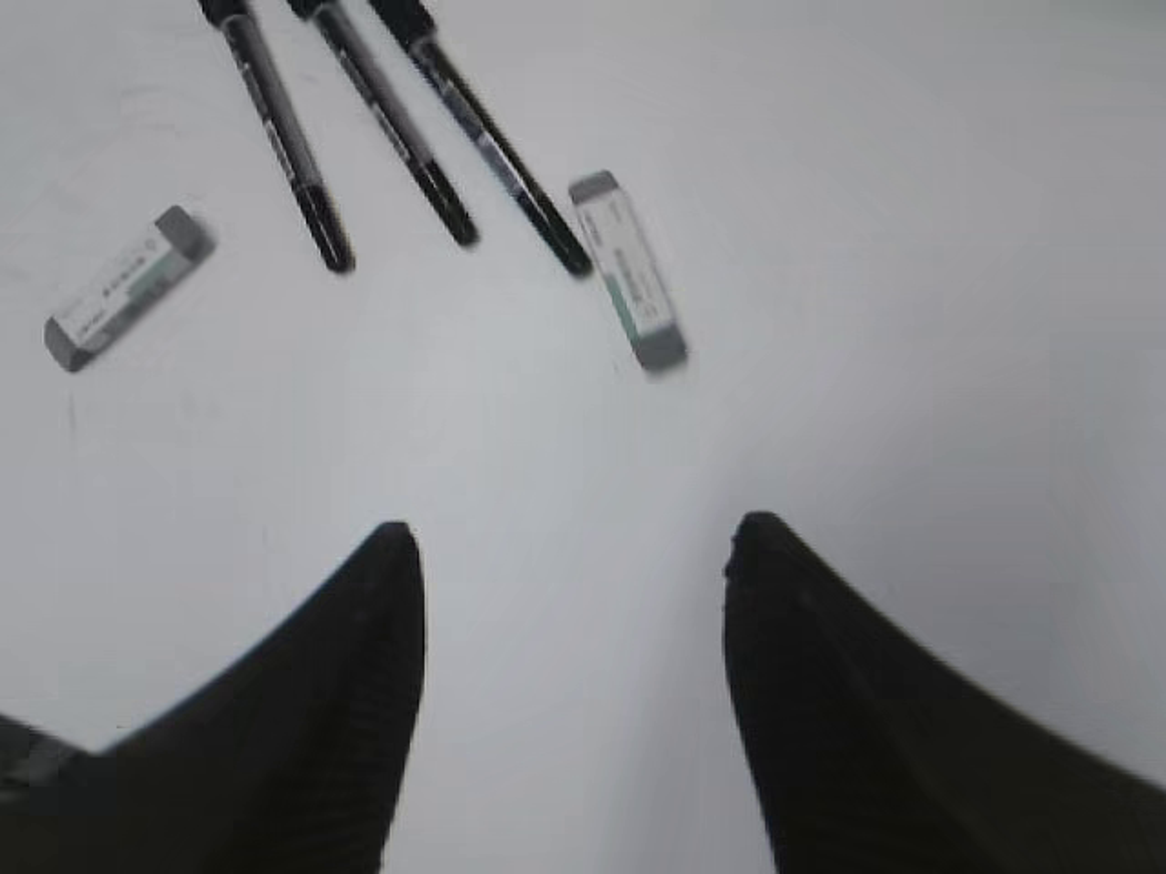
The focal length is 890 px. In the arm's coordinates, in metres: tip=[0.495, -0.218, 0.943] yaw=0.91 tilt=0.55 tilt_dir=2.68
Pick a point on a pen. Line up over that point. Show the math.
Pen: at (245, 28)
Going straight down, the gripper lands at: (628, 541)
Offset right in the image ≈ -0.118 m
Offset up in the image ≈ 0.160 m
Image right, in the arm's axes = (cos(yaw), sin(yaw)) = (cos(0.91), sin(0.91)) = (0.614, 0.790)
Image up, in the arm's axes = (-sin(yaw), cos(yaw)) = (-0.790, 0.614)
Move = offset right × image right + offset up × image up = -0.118 × (0.614, 0.790) + 0.160 × (-0.790, 0.614) = (-0.199, 0.005) m
New position = tip + move = (0.495, -0.218) + (-0.199, 0.005) = (0.296, -0.213) m
Distance to move = √((-0.199)² + 0.005²) = 0.199 m
Lined up before the move (within 0.02 m)? 0.199 ≥ 0.02, so no
